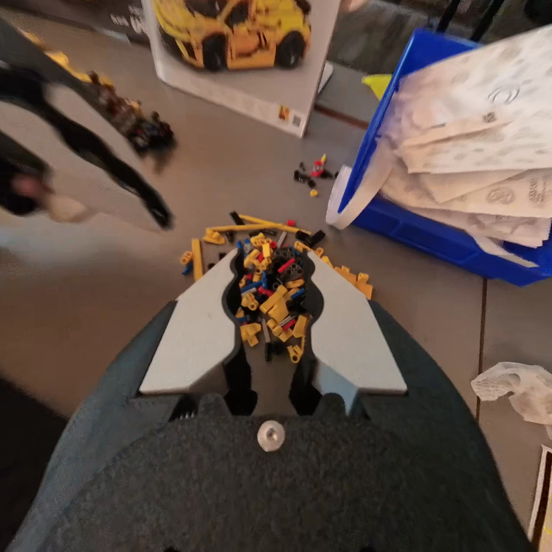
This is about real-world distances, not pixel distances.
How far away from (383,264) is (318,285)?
197 mm

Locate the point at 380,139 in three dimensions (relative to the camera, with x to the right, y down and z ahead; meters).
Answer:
(0.126, -0.165, 0.279)

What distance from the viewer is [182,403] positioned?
60mm

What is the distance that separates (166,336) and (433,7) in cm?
401.8

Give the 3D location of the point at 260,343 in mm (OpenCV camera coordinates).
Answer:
(-15, 63, 217)

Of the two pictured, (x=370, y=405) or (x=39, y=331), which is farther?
(x=39, y=331)

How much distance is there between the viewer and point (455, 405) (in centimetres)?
5.8

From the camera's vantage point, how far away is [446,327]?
0.239 m

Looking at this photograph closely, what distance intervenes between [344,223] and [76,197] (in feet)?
0.723

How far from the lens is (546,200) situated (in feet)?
0.667

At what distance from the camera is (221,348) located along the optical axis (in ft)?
0.241

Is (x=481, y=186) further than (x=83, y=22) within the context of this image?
No

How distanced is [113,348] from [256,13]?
410mm

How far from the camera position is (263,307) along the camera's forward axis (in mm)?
221

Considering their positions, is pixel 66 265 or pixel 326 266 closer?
pixel 326 266

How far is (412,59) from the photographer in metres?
0.334

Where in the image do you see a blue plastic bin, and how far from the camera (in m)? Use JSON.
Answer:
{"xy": [424, 227], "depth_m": 0.230}

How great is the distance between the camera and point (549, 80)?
0.757 feet
